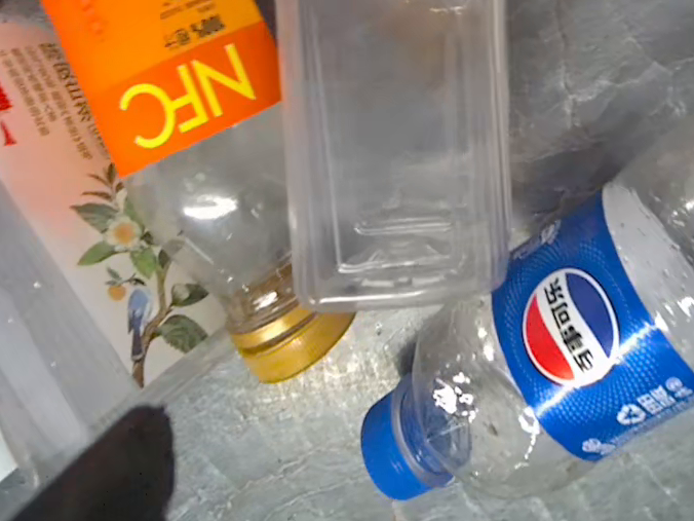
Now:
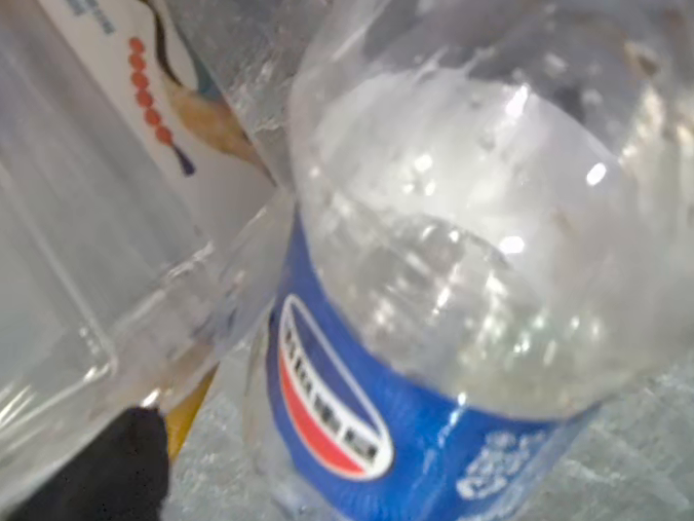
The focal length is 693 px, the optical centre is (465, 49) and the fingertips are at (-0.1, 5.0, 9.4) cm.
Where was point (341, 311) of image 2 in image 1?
[630, 276]
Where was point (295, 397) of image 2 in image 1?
[543, 324]
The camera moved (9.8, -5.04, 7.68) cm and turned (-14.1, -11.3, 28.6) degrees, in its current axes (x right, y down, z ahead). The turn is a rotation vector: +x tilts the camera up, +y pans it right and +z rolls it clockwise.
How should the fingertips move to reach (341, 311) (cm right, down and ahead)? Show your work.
Match in image 1: (630, 276)
Lens distortion: small
Corrected for the turn = (630, 276) rotated by (14.1, 11.3, -28.6) degrees = (823, -29)
Parallax in x = 823 - 341 = 482 px
Pixels from centre = 823 - 465 = 358 px
Depth = (focal length * move right - pixels from centre * move ahead) / parallax = (693 * 9.8 - 358 * 7.68) / 482 = (6791.4 - 2749.44) / 482 = 4041.96 / 482 = 8.4 cm
Right of the camera: about -1.5 cm
Down from the camera: about 3.0 cm
From the fingertips = (right, down, depth) - fingertips = (-1.5, 3.0, 8.4) - (-0.1, 5.0, 9.4) = (-1.4, -2.0, -1.0) cm
Between the fingers? no
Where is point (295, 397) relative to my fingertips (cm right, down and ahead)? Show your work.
Match in image 1: (543, 324)
Lens distortion: small
Corrected for the turn = (543, 324) rotated by (14.1, 11.3, -28.6) degrees = (756, 54)
Parallax in x = 756 - 295 = 461 px
Pixels from centre = 756 - 465 = 291 px
Depth = (focal length * move right - pixels from centre * move ahead) / parallax = (693 * 9.8 - 291 * 7.68) / 461 = (6791.4 - 2234.88) / 461 = 4556.52 / 461 = 9.9 cm
Right of the camera: about -2.4 cm
Down from the camera: about 4.7 cm
From the fingertips = (right, down, depth) - fingertips = (-2.4, 4.7, 9.9) - (-0.1, 5.0, 9.4) = (-2.3, -0.3, 0.5) cm
Between the fingers? maybe
